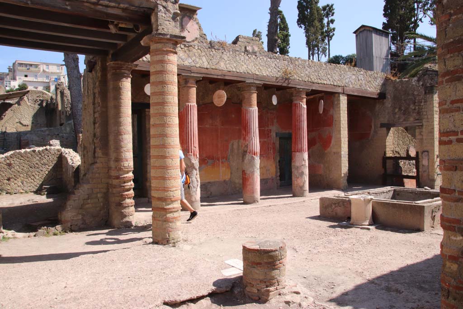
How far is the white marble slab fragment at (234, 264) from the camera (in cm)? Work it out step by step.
Endpoints: (224, 261), (243, 268)
Physical size ≈ 27.7 cm
Size in pixels = √((243 − 224)² + (268 − 261)²) = 20 px
Focal length ≈ 380 px
Distance = focal length × physical size ÷ size in pixels = 380 × 27.7 ÷ 20 = 526.3 cm
